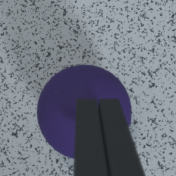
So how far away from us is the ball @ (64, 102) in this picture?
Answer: 12.6 cm.
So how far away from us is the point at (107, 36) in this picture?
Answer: 17.2 cm.
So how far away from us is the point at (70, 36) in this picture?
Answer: 17.4 cm.
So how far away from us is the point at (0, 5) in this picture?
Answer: 18.2 cm.
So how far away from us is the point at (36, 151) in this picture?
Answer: 16.7 cm.
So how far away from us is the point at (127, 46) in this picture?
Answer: 17.0 cm.
